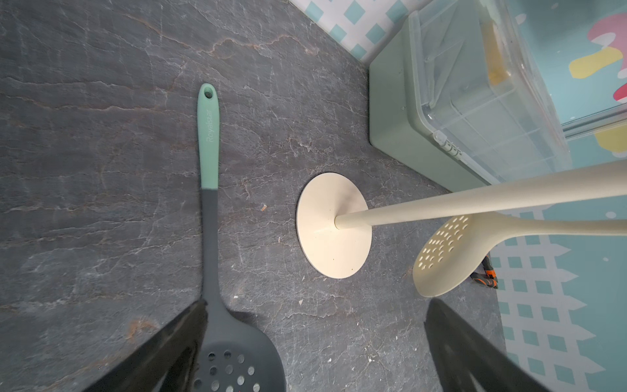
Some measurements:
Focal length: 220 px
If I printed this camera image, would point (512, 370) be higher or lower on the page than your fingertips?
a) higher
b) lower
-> b
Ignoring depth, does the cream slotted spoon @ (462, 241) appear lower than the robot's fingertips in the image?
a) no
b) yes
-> a
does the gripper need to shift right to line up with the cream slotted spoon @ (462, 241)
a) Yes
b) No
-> a
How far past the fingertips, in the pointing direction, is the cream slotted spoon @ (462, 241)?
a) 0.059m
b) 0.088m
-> b
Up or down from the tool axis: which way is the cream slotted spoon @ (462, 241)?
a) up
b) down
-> b
